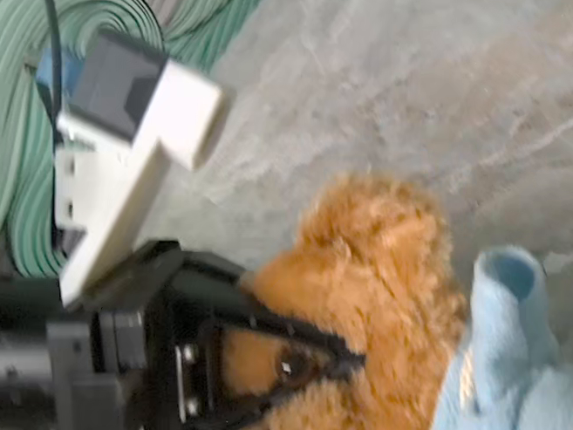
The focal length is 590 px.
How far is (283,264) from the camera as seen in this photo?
0.24 metres

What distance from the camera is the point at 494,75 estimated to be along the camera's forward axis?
46.5 cm

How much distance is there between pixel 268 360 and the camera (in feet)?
0.79

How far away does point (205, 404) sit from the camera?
241 mm

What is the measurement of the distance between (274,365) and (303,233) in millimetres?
52

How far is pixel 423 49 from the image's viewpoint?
54.5 cm

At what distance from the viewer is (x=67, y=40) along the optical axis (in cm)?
76.2

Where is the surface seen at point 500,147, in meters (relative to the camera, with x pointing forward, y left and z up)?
(0.417, -0.160, 0.047)

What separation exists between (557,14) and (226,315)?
384mm

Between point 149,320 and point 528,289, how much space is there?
0.13 m

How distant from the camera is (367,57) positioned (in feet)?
1.95

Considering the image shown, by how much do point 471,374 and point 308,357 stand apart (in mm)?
70

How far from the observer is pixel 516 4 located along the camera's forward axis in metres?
0.49

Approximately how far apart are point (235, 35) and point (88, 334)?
0.67 m

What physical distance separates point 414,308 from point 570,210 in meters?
0.19

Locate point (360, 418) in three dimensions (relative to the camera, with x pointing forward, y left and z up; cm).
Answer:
(22.9, -3.1, -7.6)

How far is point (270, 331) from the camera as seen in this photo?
0.23 m

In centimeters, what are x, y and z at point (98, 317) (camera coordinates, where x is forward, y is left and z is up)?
(20.7, 5.8, -3.1)
